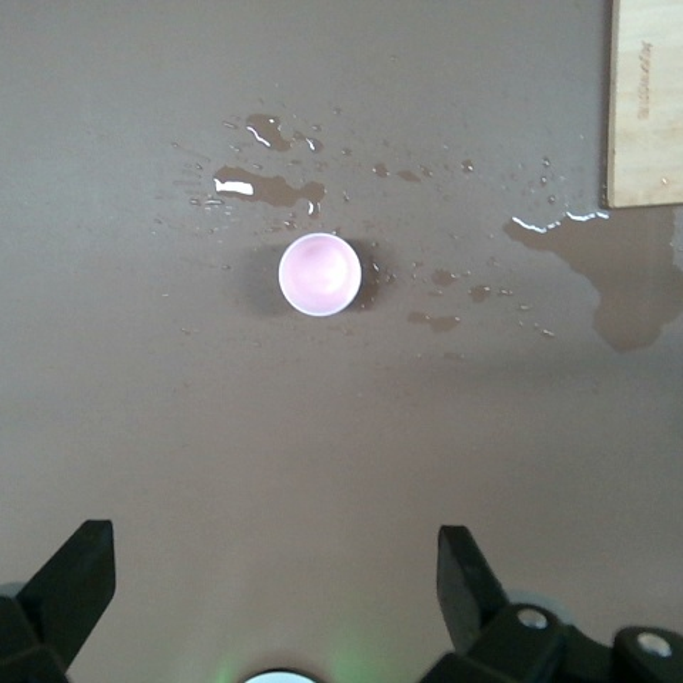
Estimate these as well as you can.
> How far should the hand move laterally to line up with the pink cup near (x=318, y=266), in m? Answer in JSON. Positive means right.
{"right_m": 0.015}
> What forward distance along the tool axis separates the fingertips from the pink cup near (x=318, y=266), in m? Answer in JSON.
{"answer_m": 0.374}
